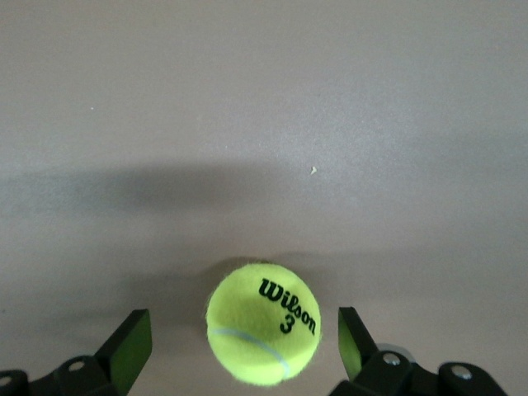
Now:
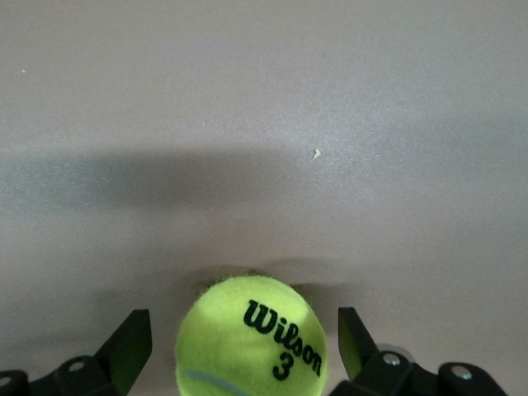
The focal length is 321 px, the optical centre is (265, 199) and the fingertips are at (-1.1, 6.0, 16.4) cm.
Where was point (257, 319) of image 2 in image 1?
[269, 291]
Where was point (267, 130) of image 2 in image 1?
[275, 152]
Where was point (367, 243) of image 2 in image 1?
[353, 240]
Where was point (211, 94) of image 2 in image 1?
[232, 124]
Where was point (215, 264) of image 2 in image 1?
[234, 255]
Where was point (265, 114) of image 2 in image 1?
[273, 139]
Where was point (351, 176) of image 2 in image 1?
[340, 187]
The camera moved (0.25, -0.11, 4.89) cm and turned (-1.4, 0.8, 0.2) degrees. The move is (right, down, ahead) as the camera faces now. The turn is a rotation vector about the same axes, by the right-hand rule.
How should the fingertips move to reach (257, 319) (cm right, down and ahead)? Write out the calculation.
Match in image 1: (269, 291)
Lens distortion: small
With the camera's turn undone = (269, 291) rotated by (1.4, -0.8, -0.2) degrees = (265, 283)
Disparity in y = 283 - 319 = -36 px
Pixels from centre = 283 - 199 = 84 px
Depth = (focal length × move down - pixels from centre × move ahead) / disparity = (321 × (-0.11) - 84 × 4.89) / (-36) = (-35.31 - 410.76) / (-36) = -446.07 / (-36) = 12.4 cm
Right of the camera = (x - centre x) × depth / focal length = (257 - 265) × 12.4 / 321 = -0.3 cm
Down from the camera = (y - centre y) × depth / focal length = (319 - 199) × 12.4 / 321 = 4.6 cm
From the fingertips = (right, down, depth) - fingertips = (-0.3, 4.6, 12.4) - (-1.1, 6.0, 16.4) = (0.8, -1.4, -4.0) cm
Between the fingers? maybe
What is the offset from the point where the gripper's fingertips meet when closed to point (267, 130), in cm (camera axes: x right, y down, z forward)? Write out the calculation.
Match in image 1: (275, 152)
Lens distortion: small
With the camera's turn undone = (275, 152) rotated by (1.4, -0.8, -0.2) degrees = (270, 144)
Disparity in y = 144 - 130 = 14 px
Pixels from centre = 144 - 199 = -55 px
Depth = (focal length × move down - pixels from centre × move ahead) / disparity = (321 × (-0.11) - (-55) × 4.89) / 14 = (-35.31 - (-268.95)) / 14 = 233.64 / 14 = 16.7 cm
Right of the camera = (x - centre x) × depth / focal length = (267 - 265) × 16.7 / 321 = 0.1 cm
Down from the camera = (y - centre y) × depth / focal length = (130 - 199) × 16.7 / 321 = -3.6 cm
From the fingertips = (right, down, depth) - fingertips = (0.1, -3.6, 16.7) - (-1.1, 6.0, 16.4) = (1.2, -9.6, 0.3) cm
Between the fingers? no
